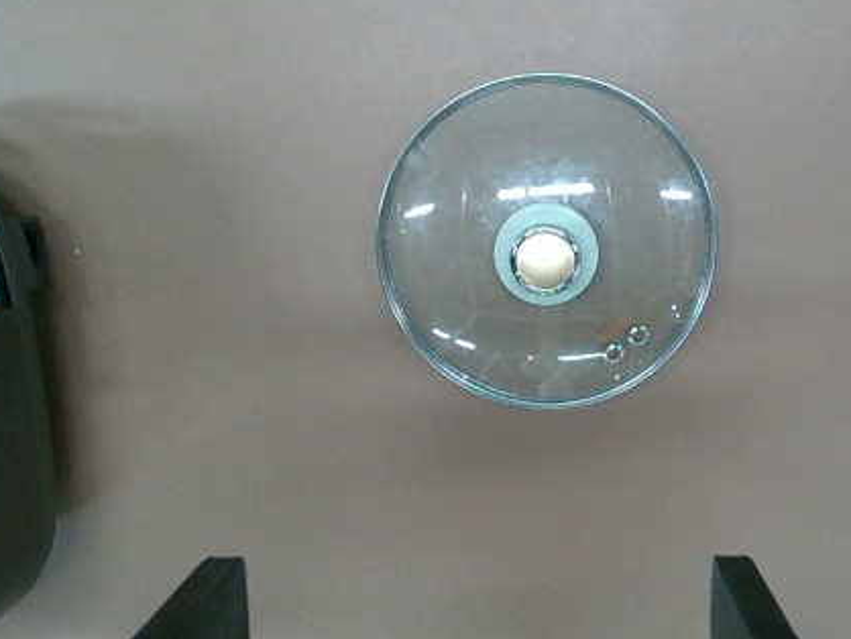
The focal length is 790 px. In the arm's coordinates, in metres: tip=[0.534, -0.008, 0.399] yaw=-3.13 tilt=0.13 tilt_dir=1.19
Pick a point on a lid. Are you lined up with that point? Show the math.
Lid: at (546, 239)
Spot straight below the gripper: (542, 259)
Offset right in the image ≈ 0.002 m
Offset up in the image ≈ 0.013 m
Image right, in the arm's axes = (cos(yaw), sin(yaw)) = (cos(-3.13), sin(-3.13)) = (-1.000, -0.012)
Image up, in the arm's axes = (-sin(yaw), cos(yaw)) = (0.012, -1.000)
Move = offset right × image right + offset up × image up = 0.002 × (-1.000, -0.012) + 0.013 × (0.012, -1.000) = (-0.002, -0.013) m
Target = tip + move = (0.534, -0.008) + (-0.002, -0.013) = (0.532, -0.021) m
Length of the move = √((-0.002)² + (-0.013)²) = 0.013 m
Lined up (within 0.02 m)? 0.013 < 0.02, so yes
